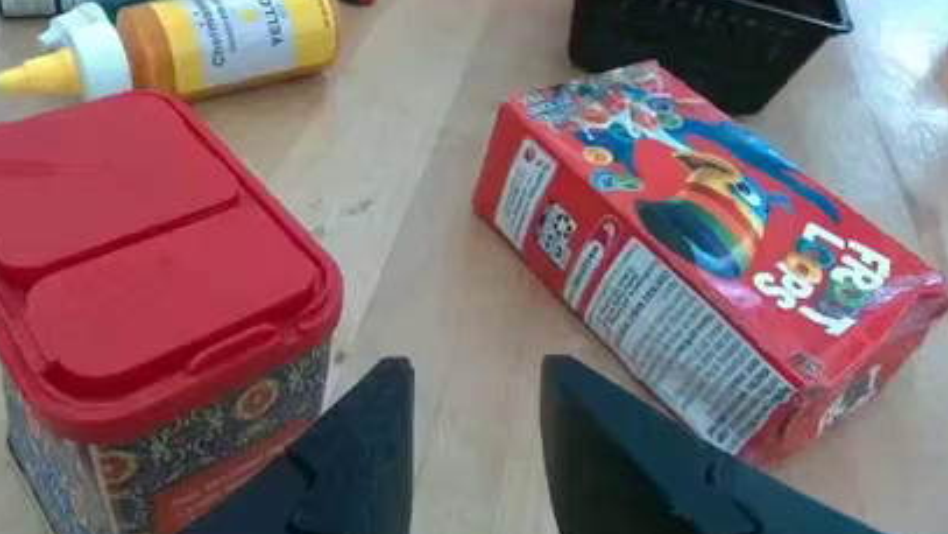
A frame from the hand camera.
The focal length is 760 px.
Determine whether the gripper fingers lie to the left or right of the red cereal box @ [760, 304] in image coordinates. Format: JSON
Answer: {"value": "left"}
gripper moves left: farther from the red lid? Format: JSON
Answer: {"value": false}
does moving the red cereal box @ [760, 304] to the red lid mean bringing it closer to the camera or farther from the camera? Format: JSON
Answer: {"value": "closer"}
